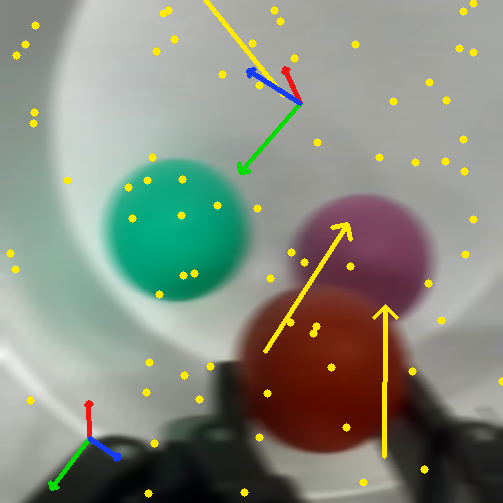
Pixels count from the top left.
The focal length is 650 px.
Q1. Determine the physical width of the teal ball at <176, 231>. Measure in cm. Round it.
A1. Roughly 4 cm.

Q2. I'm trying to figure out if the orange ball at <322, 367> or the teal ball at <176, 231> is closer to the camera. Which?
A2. The orange ball.

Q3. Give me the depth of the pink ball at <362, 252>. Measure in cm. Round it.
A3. Roughly 17 cm.

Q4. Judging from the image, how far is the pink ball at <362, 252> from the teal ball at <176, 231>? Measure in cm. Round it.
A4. Roughly 5 cm.

